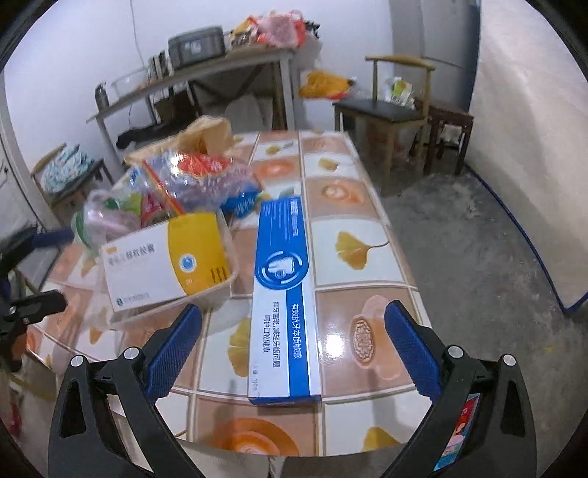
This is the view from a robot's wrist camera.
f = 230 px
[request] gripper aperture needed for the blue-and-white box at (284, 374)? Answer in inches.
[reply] 2
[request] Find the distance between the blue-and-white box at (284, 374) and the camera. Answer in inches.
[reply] 5
